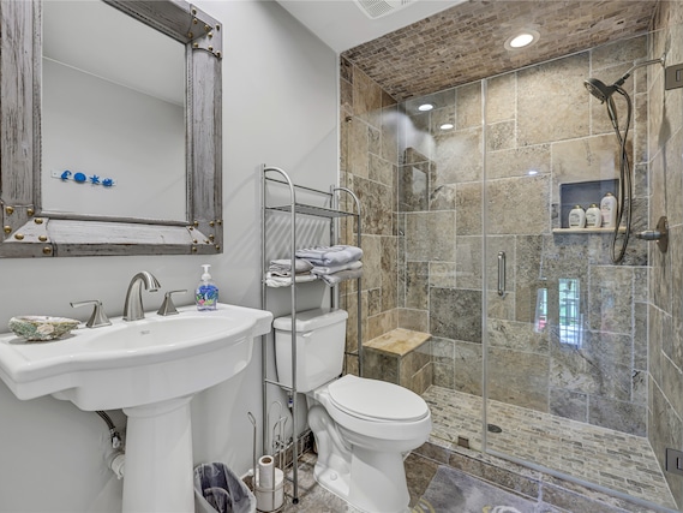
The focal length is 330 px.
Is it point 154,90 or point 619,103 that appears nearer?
point 154,90

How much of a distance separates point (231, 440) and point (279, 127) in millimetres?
1459

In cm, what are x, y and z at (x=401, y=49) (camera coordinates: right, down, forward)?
(36, -125, 199)

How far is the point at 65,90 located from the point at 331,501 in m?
1.82

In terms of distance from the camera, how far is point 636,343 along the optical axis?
182 centimetres

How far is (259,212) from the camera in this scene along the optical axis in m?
1.50

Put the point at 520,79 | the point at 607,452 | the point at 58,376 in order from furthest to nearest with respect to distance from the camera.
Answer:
the point at 520,79 → the point at 607,452 → the point at 58,376

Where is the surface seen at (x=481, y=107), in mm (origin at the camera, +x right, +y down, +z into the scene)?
(895, -954, 2130)

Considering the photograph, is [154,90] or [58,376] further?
[154,90]

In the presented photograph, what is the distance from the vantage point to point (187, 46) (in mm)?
1242

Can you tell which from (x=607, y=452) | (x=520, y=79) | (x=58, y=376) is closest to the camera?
(x=58, y=376)

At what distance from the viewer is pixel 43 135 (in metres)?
0.89

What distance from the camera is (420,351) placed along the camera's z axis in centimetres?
231

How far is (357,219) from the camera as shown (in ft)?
6.93

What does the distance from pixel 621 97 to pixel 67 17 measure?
248cm

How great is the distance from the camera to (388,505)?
1.36 meters

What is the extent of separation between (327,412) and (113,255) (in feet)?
3.93

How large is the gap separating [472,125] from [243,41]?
59.9 inches

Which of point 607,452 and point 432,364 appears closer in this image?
point 607,452

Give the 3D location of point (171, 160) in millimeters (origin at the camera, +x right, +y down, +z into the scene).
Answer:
(-637, -357, 1190)

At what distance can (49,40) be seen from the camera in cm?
91

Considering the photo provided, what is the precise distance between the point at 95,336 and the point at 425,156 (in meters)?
2.22

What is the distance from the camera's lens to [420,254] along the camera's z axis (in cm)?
243
